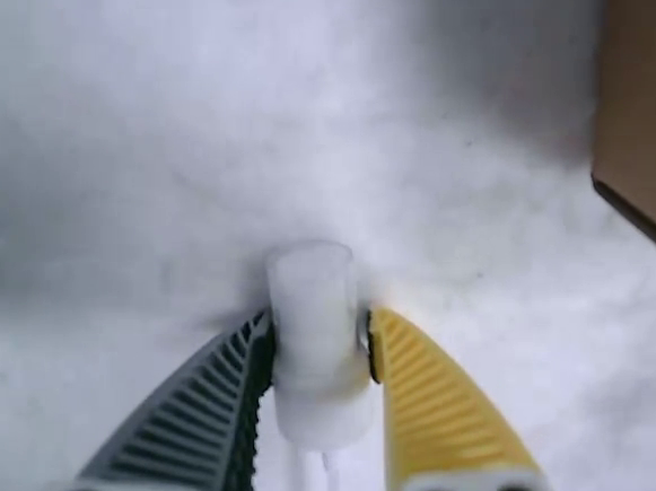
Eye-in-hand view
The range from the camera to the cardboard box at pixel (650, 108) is 3.4in.
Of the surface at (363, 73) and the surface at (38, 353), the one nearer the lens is the surface at (363, 73).
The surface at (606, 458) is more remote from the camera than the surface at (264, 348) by 1.5in.
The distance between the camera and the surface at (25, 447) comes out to 5.5in.
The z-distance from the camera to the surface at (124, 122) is 4.1in.
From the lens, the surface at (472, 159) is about 4.4in away.
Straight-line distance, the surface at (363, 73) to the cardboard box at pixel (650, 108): 2.0in.
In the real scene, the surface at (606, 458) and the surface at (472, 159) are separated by 4.2in, point to point.
